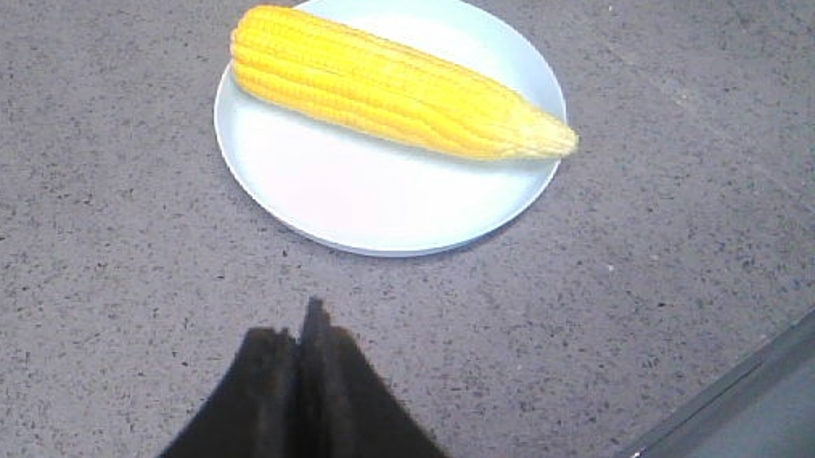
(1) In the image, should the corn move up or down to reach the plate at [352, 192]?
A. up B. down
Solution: B
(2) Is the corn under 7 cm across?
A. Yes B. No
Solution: A
